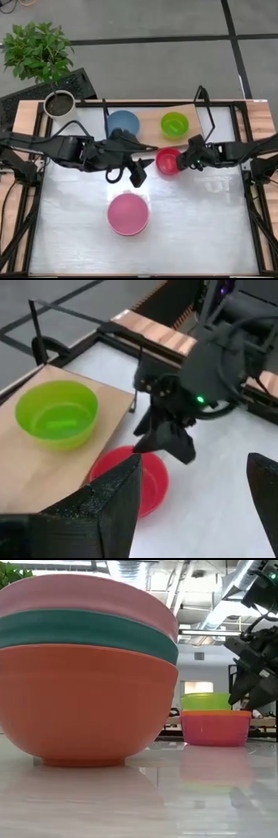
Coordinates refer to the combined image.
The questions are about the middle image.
The sideways correction needed to align the end effector with the green bowl near [56, 415] is 20.9 centimetres left.
